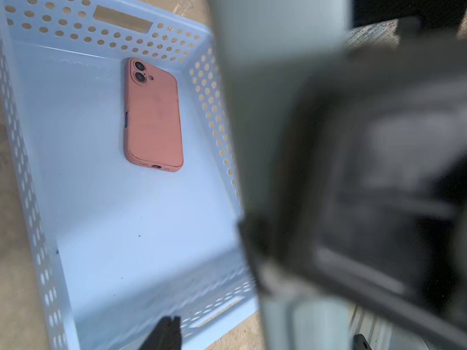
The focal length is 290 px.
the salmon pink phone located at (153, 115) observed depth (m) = 0.363
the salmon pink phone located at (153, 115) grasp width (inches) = 2.9
